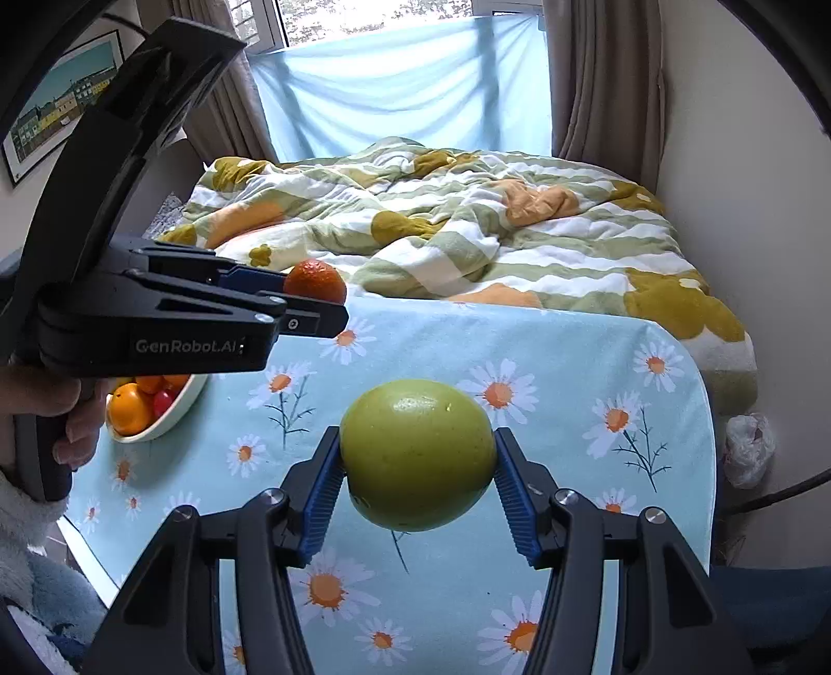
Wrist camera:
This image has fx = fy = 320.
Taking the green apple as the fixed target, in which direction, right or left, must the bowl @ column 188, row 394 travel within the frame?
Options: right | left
right
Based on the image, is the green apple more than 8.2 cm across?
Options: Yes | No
No
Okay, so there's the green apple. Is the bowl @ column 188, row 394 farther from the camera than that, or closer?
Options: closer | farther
farther
